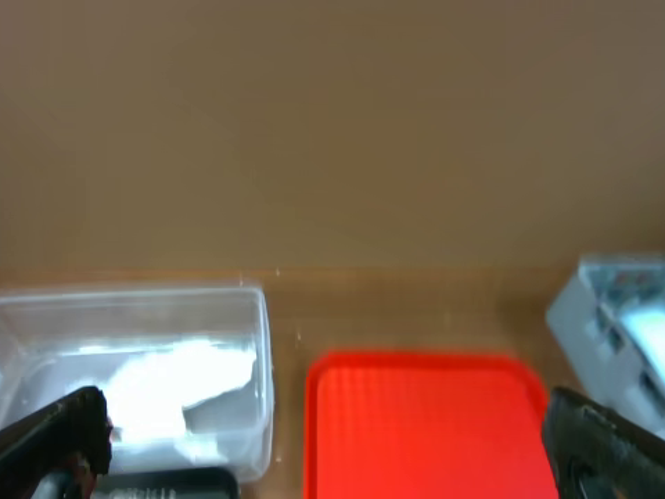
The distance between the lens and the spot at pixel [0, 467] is 0.06 m.
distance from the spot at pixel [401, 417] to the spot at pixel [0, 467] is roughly 0.52 m
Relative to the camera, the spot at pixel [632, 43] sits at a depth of 0.52 m.
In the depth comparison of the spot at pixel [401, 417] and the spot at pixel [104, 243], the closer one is the spot at pixel [401, 417].
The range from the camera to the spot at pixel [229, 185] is 0.60 m.
